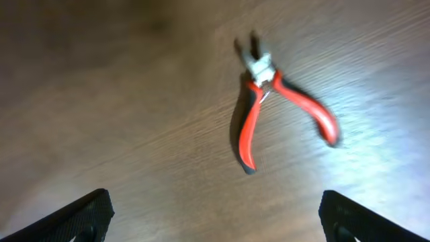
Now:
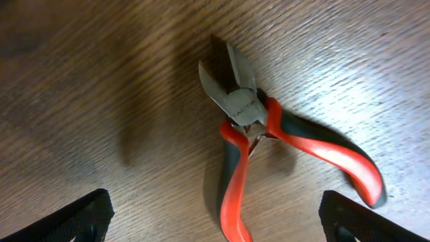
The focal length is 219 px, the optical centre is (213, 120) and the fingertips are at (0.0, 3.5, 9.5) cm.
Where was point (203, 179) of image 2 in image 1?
[231, 118]
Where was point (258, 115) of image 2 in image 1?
[269, 76]
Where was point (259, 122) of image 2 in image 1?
[269, 81]
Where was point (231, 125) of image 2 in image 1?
[253, 82]
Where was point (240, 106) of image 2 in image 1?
[260, 69]
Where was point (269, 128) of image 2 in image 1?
[274, 84]
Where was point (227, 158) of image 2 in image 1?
[249, 99]
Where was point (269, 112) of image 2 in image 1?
[275, 74]
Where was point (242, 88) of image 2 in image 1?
[263, 59]
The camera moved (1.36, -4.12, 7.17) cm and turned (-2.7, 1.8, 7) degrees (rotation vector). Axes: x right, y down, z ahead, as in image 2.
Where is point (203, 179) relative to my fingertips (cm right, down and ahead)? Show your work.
In image 1: (231, 118)
Lens distortion: small
Corrected for the turn = (231, 118) rotated by (2.7, -1.8, -7) degrees = (223, 106)
Disparity in y = 106 - 179 = -73 px
Pixels from centre = 106 - 120 = -14 px
Depth = (focal length · move down - pixels from centre · move ahead) / disparity = (219 · (-4.12) - (-14) · 7.17) / (-73) = (-902.28 - (-100.38)) / (-73) = -801.9 / (-73) = 11.0 cm
Right of the camera = (x - centre x) · depth / focal length = (203 - 213) · 11.0 / 219 = -0.5 cm
Down from the camera = (y - centre y) · depth / focal length = (179 - 120) · 11.0 / 219 = 3.0 cm
From the fingertips = (right, down, depth) - fingertips = (-0.5, 3.0, 11.0) - (0.0, 3.5, 9.5) = (-0.5, -0.5, 1.5) cm
Between the fingers? no
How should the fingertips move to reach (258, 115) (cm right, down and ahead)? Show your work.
In image 1: (269, 76)
Lens distortion: small
Corrected for the turn = (269, 76) rotated by (2.7, -1.8, -7) degrees = (256, 59)
Disparity in y = 59 - 115 = -56 px
Pixels from centre = 59 - 120 = -61 px
Depth = (focal length · move down - pixels from centre · move ahead) / disparity = (219 · (-4.12) - (-61) · 7.17) / (-56) = (-902.28 - (-437.37)) / (-56) = -464.91 / (-56) = 8.3 cm
Right of the camera = (x - centre x) · depth / focal length = (258 - 213) · 8.3 / 219 = 1.7 cm
Down from the camera = (y - centre y) · depth / focal length = (115 - 120) · 8.3 / 219 = -0.2 cm
From the fingertips = (right, down, depth) - fingertips = (1.7, -0.2, 8.3) - (0.0, 3.5, 9.5) = (1.7, -3.7, -1.2) cm
Between the fingers? no
